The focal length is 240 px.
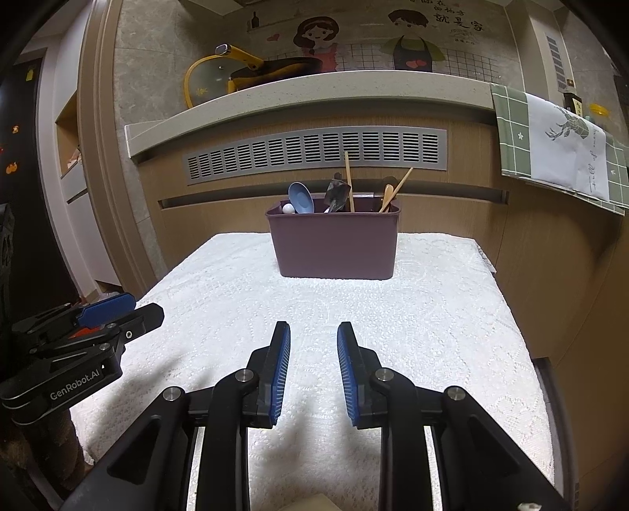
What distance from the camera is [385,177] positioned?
0.42 metres

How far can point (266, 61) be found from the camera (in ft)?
1.58

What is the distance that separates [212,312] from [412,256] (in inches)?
13.13

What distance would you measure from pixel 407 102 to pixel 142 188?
2.389 feet

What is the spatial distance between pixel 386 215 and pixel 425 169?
0.19 m

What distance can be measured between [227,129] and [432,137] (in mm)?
419

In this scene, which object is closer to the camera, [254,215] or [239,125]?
[239,125]

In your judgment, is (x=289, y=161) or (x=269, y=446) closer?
(x=269, y=446)

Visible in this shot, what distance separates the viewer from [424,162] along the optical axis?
387 millimetres

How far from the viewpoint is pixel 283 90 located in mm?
357

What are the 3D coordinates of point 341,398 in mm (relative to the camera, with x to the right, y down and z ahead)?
(26, 120, 197)

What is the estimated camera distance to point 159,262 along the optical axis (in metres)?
0.68

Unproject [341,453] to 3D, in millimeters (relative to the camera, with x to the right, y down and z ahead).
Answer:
(23, 149, 150)

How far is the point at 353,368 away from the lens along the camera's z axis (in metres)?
0.08

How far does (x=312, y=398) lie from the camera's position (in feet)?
0.66

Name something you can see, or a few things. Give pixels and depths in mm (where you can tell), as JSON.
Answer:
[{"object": "blue spoon", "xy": [300, 197], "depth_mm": 381}, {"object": "white lace tablecloth", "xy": [393, 307]}, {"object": "purple utensil holder", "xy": [336, 244], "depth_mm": 333}, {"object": "wooden spoon", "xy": [387, 193], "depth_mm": 341}]

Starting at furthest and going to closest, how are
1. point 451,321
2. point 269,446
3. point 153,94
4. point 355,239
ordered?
point 153,94, point 355,239, point 451,321, point 269,446

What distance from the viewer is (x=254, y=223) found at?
0.55m
